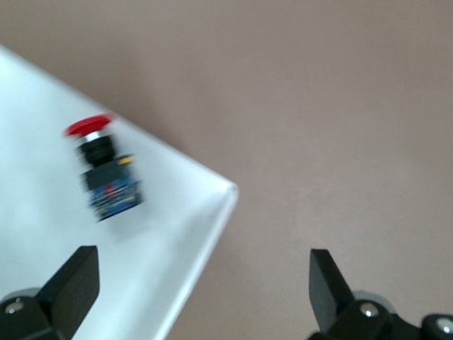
Query: Which way must the camera pan, left or right, for the white tray @ (x=6, y=182) to arrive at the middle of the frame?
Result: Left.
Query: To centre the button @ (x=102, y=166) in a zoomed-in view, which direction should the view window pan, right or left?
Result: Left.
